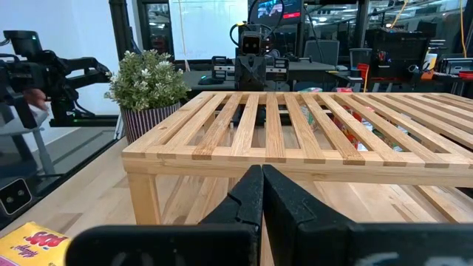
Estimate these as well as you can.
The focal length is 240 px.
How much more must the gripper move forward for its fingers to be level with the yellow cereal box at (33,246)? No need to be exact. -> 0.02 m.
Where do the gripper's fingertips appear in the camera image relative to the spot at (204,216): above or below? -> The gripper's fingertips appear above the spot at (204,216) in the camera image.
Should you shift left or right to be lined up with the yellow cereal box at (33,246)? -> For the yellow cereal box at (33,246), it's left.
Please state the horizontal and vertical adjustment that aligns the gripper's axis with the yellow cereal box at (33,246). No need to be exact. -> Move 0.14 m left and 0.06 m down.
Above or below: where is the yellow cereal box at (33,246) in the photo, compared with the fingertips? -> The yellow cereal box at (33,246) appears below the fingertips in the photo.
